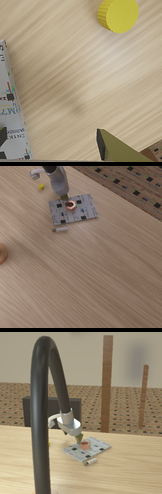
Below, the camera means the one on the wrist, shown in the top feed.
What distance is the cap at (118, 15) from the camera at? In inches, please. Around 3.6 in.
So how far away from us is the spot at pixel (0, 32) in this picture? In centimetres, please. Approximately 9.9 cm.
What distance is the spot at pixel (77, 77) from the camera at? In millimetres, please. Looks like 129 mm.
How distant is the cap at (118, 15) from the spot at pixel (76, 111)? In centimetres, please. Just about 9.7 cm.
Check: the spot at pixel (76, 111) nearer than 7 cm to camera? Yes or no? no
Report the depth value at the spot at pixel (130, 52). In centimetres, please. Depth: 12.7 cm.
